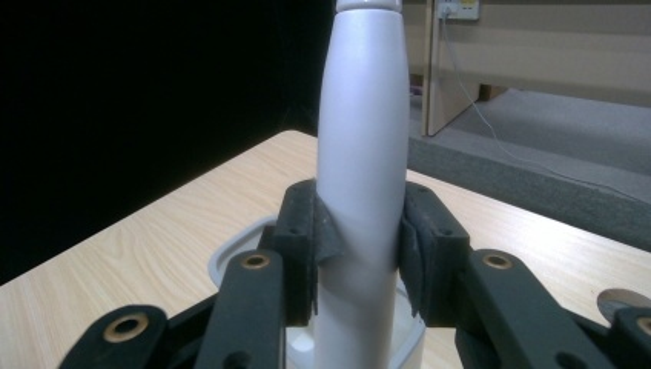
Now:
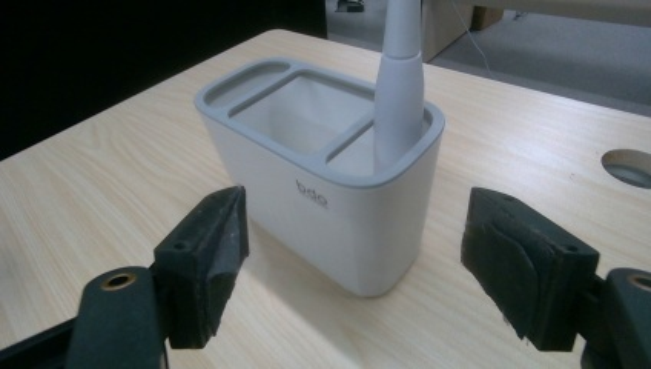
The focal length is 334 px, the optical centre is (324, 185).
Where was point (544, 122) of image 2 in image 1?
[540, 251]
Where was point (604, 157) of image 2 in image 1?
[600, 296]
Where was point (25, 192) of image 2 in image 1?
[50, 306]
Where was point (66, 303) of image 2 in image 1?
out of view
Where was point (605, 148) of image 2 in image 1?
[601, 286]
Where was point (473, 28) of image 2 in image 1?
[481, 99]
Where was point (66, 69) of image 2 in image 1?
[100, 155]
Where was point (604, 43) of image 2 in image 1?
[610, 115]
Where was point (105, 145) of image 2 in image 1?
[127, 254]
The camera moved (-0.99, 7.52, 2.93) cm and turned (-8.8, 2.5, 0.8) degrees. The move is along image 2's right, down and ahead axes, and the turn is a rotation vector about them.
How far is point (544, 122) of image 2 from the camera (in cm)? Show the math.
Match in image 1: (540, 251)
Lens distortion: small
With the camera's turn undone = (540, 251) rotated by (8.8, -2.5, -0.8) degrees = (517, 195)
Parallax in y = 195 - 122 = 73 px
Pixels from centre = 195 - 185 = 10 px
Depth = (focal length * move down - pixels from centre * move ahead) / parallax = (334 * 7.52 - 10 * 2.93) / 73 = (2511.68 - 29.3) / 73 = 2482.38 / 73 = 34.0 cm
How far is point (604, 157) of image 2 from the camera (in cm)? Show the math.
Match in image 1: (600, 296)
Lens distortion: small
With the camera's turn undone = (600, 296) rotated by (8.8, -2.5, -0.8) degrees = (568, 235)
Parallax in y = 235 - 157 = 78 px
Pixels from centre = 235 - 185 = 50 px
Depth = (focal length * move down - pixels from centre * move ahead) / parallax = (334 * 7.52 - 50 * 2.93) / 78 = (2511.68 - 146.5) / 78 = 2365.18 / 78 = 30.3 cm
